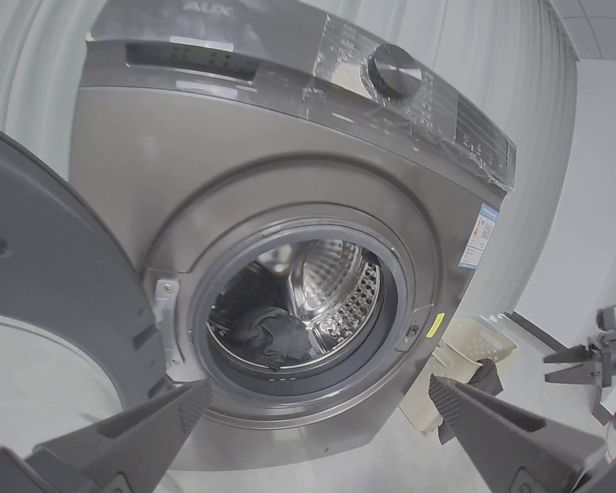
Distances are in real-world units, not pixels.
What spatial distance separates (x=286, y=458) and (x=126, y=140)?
2.185 ft

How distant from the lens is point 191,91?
6.54 inches

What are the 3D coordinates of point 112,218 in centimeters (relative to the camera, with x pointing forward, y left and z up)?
(18.3, 18.7, 3.0)

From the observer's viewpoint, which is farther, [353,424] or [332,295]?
[332,295]

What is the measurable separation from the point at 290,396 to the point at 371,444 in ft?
1.497

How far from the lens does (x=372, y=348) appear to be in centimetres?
38.4

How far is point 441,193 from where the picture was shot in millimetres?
277

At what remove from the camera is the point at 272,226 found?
0.785 ft

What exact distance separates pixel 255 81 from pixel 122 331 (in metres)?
0.238

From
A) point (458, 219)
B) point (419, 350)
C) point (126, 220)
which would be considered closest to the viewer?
point (126, 220)

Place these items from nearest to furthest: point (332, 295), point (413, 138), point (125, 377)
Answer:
point (125, 377) < point (413, 138) < point (332, 295)

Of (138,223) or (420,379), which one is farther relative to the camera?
(420,379)

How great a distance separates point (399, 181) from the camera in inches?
10.01

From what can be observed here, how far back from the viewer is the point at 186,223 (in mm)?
213

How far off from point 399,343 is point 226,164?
392 mm

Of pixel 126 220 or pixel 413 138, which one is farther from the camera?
pixel 413 138

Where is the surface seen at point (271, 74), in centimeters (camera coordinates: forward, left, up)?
(17.7, 3.3, 15.1)

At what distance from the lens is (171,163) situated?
0.184 m

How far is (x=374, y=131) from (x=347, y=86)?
5.4cm

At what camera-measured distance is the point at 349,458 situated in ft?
1.612

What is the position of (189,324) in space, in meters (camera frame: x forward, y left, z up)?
(0.246, 0.141, -0.090)

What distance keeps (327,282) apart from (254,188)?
0.470 m
